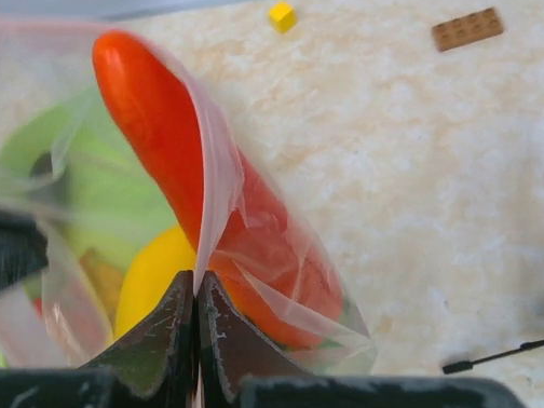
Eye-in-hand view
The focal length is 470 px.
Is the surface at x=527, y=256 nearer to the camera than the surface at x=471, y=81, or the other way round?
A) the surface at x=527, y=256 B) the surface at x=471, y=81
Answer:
A)
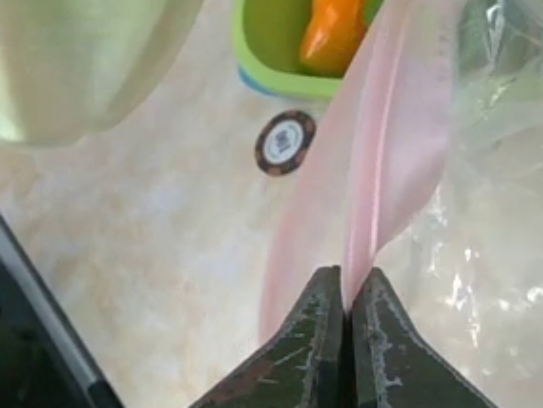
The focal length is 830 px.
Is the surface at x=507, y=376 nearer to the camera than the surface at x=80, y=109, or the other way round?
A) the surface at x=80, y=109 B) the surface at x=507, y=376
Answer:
A)
